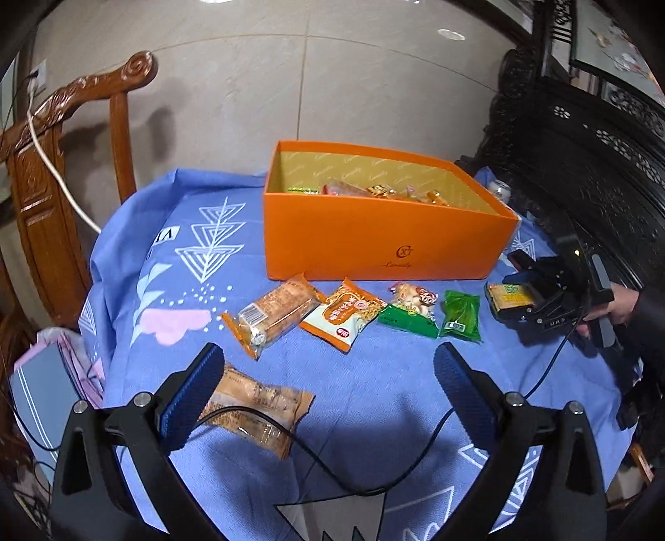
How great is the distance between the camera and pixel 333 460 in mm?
168

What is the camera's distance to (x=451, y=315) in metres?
0.268

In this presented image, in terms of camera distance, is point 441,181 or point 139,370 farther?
point 441,181

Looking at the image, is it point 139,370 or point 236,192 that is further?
point 236,192

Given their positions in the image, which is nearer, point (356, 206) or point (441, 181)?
point (356, 206)

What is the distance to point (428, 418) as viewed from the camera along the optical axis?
20.0 cm

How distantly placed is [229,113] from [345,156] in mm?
252

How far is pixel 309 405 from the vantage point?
19.7cm

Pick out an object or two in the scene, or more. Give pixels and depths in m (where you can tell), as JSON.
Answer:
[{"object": "whole bench", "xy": [373, 400], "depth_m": 0.212}, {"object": "orange box", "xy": [382, 233], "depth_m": 0.273}, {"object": "black cable", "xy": [323, 465]}, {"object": "carved wooden chair", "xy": [39, 184]}]

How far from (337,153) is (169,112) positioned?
0.356 metres

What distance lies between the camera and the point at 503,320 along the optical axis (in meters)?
0.296

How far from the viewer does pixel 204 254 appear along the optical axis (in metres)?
0.329

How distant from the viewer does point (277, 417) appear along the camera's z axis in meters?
0.175

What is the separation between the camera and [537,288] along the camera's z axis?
1.016 feet

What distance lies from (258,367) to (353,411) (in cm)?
9.7

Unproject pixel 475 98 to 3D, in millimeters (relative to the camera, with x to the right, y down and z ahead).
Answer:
(387, -463, 473)

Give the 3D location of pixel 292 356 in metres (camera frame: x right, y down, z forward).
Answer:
(-0.036, 0.080, 0.238)

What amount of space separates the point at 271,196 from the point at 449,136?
565 millimetres
